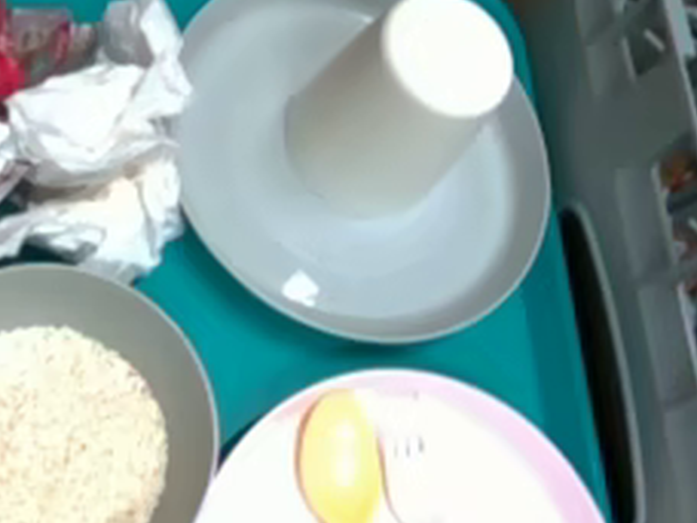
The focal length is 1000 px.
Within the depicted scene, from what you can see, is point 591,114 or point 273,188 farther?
point 591,114

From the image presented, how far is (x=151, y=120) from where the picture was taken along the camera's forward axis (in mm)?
388

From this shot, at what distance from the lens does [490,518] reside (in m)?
0.43

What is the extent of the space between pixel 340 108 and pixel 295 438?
0.446 feet

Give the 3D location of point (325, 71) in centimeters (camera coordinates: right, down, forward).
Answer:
(-1.1, -8.2, 43.2)

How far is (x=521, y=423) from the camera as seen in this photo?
432 millimetres

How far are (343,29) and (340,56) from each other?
7.6 cm

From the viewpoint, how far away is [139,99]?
0.39m

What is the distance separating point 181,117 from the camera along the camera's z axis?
1.409ft

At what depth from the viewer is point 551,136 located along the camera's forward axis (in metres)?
0.50

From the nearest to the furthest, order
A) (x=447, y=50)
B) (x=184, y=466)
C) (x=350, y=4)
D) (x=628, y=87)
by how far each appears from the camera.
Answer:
(x=184, y=466)
(x=447, y=50)
(x=628, y=87)
(x=350, y=4)

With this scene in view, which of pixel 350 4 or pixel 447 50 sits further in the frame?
pixel 350 4

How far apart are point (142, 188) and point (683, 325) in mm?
225

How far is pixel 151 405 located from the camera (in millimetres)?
379

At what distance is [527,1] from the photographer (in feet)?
1.71

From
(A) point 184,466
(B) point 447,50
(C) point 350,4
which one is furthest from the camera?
(C) point 350,4

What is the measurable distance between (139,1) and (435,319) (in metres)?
0.19

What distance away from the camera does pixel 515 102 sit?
19.46 inches

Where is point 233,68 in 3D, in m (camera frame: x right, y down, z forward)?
(-0.054, -0.088, 0.454)

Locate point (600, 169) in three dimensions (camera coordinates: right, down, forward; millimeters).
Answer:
(110, -41, 469)

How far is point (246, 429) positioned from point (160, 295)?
6.5 centimetres

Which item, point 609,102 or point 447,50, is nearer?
point 447,50

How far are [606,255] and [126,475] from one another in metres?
0.23
